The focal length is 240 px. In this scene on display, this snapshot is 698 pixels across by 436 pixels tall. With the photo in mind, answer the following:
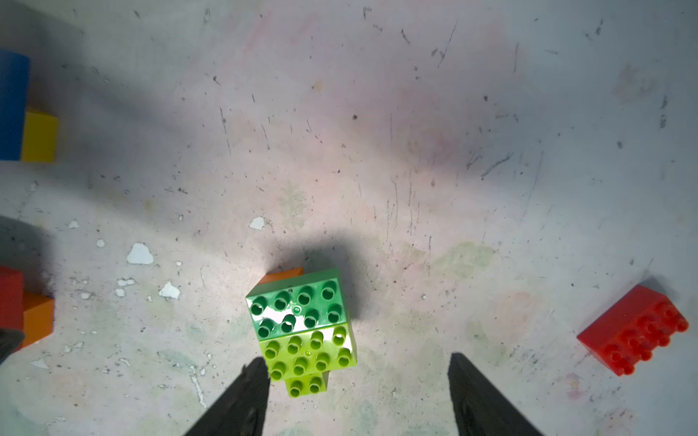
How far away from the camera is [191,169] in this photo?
0.633ft

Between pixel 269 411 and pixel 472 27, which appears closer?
pixel 472 27

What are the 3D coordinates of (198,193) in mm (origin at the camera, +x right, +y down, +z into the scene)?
(-123, -23, 196)

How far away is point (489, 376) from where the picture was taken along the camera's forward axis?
0.219 metres

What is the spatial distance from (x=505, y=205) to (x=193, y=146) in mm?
249

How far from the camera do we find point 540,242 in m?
0.199

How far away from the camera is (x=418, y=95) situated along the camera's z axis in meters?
0.182

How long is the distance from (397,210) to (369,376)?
5.55 inches

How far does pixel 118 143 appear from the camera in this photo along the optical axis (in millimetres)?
190

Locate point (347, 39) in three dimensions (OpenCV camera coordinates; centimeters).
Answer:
(-0.3, -12.5, 17.7)

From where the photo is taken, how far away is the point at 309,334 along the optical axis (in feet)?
0.530

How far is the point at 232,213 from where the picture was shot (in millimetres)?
198

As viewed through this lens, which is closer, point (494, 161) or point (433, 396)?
point (494, 161)

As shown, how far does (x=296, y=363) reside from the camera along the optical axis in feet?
0.531

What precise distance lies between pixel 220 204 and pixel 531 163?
9.69 inches

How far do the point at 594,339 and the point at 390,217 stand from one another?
19.5 cm

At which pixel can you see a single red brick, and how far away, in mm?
[634,332], 193 mm

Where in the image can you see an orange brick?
[282,275]

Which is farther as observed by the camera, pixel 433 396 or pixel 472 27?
pixel 433 396
